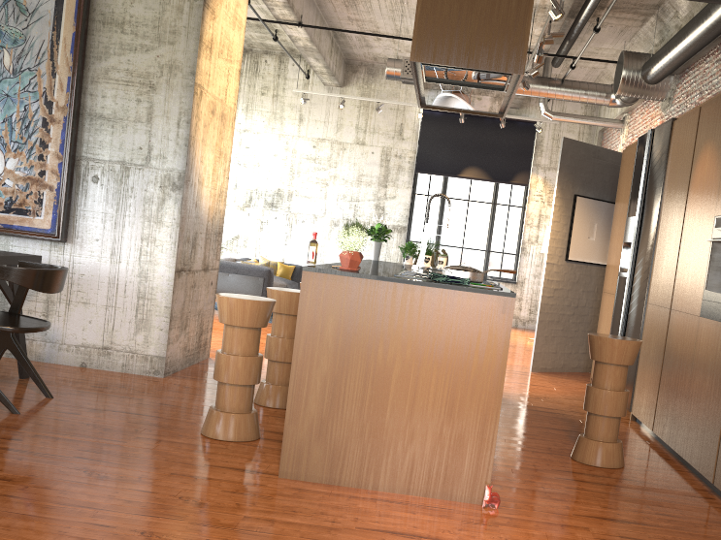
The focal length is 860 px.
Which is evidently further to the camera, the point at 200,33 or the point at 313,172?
the point at 313,172

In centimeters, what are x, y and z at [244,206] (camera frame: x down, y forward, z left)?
(-137, 1908, 253)

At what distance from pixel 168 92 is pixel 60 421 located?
3226 mm

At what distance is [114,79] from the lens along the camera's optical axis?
25.6 feet

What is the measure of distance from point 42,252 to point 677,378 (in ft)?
18.6

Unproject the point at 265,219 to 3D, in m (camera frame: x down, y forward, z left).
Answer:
(-1.09, 19.04, 2.07)

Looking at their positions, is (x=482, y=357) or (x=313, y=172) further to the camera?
(x=313, y=172)

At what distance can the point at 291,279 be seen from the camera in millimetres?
16432

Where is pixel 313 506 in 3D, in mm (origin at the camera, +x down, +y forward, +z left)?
(1274, 4597, 250)

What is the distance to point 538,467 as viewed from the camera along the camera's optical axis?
602 centimetres

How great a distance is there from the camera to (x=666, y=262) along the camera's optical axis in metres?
7.89

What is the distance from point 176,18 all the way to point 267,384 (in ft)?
10.9

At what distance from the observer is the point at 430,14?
4984 millimetres

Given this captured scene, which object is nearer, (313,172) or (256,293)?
(256,293)

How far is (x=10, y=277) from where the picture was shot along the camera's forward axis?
586 centimetres

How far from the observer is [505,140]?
18.5m

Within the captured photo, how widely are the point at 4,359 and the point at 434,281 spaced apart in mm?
4579

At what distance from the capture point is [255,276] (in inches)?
550

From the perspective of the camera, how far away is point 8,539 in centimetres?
371

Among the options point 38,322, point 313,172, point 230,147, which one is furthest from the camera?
point 313,172

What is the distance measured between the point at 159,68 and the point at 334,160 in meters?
11.2

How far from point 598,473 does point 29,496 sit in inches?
149

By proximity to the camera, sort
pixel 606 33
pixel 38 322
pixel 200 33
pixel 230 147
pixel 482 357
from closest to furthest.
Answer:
pixel 482 357 < pixel 38 322 < pixel 200 33 < pixel 230 147 < pixel 606 33
